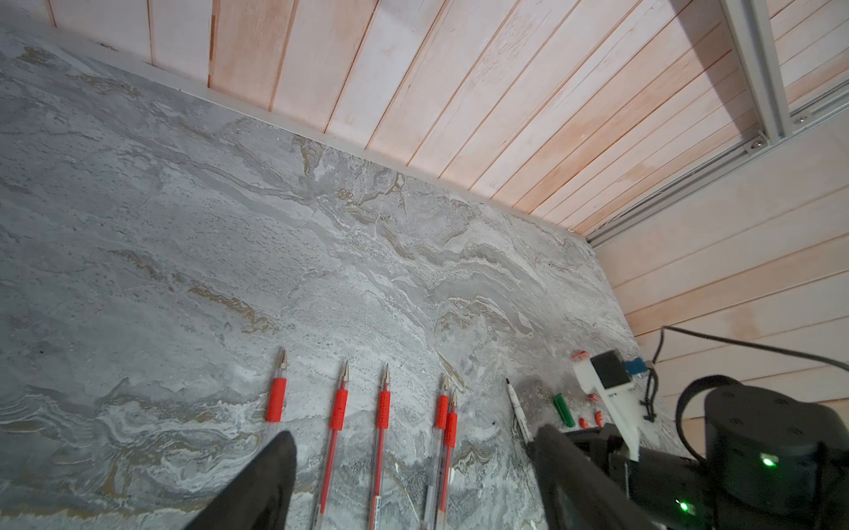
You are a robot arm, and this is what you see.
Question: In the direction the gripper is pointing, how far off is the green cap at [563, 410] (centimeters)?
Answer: about 22.4 cm

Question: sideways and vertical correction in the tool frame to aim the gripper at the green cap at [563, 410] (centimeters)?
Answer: right by 20.2 cm, down by 25.9 cm

